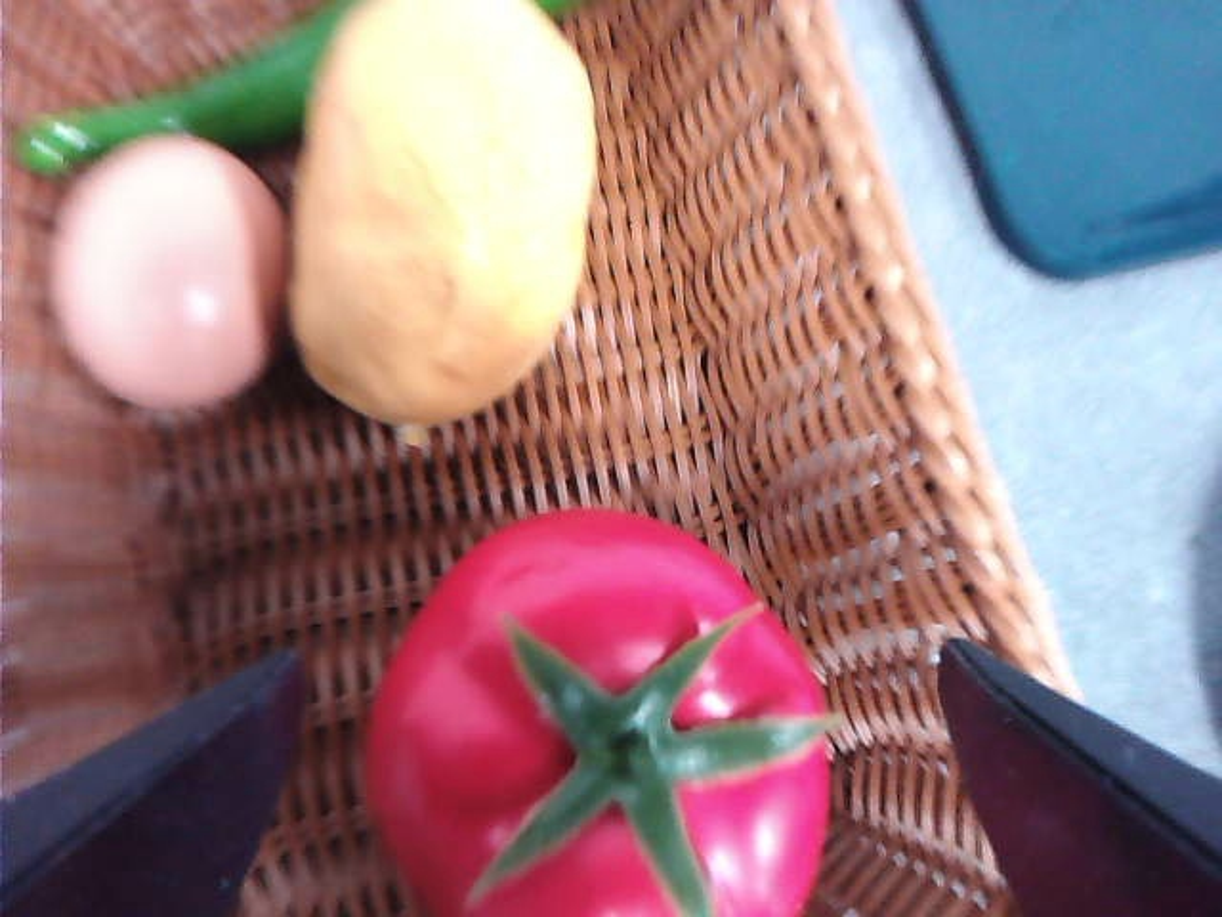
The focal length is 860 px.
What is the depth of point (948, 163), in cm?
26.5
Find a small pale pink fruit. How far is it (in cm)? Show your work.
Pixel: (170, 268)
Edges: (168, 136), (168, 409)
Apparent span = 409 - 136 = 273 px
Real span ~ 5.6 cm
Distance = focal length * real span / apparent span = 860 * 5.6 / 273 = 17.6 cm
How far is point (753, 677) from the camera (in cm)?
13.7
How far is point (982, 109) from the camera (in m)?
0.265
